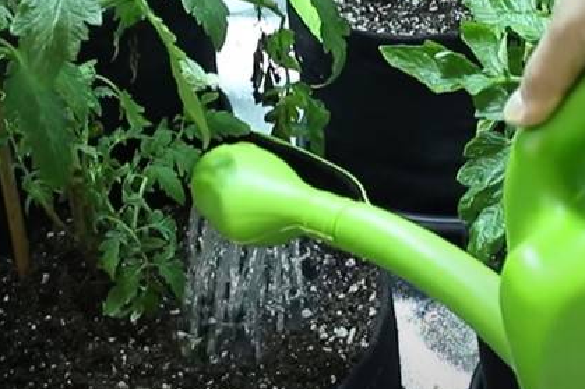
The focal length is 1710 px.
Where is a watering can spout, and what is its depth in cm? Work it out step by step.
Position in the image: (344, 226)
Opposite edges: (196, 168), (497, 301)
Apparent span = sqrt((497 - 196)**2 + (301 - 168)**2) = 329 px
Physical span ~ 18.6 cm
Depth = focal length * physical span / apparent span = 1710 * 18.6 / 329 = 96.7 cm
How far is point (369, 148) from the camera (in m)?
1.464
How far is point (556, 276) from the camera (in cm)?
83.0
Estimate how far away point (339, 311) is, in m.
1.198
